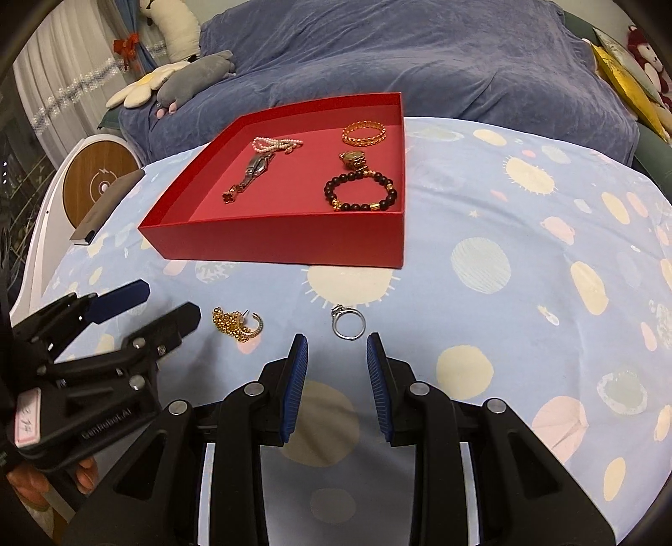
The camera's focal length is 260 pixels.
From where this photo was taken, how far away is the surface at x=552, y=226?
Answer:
It's roughly 16.8cm from the lens.
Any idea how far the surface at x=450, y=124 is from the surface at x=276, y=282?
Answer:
That's roughly 31.2cm.
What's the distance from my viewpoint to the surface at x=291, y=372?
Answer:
Its depth is about 9.1cm.
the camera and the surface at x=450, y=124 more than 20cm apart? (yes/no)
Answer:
yes
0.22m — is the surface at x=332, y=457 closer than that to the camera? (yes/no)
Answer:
yes
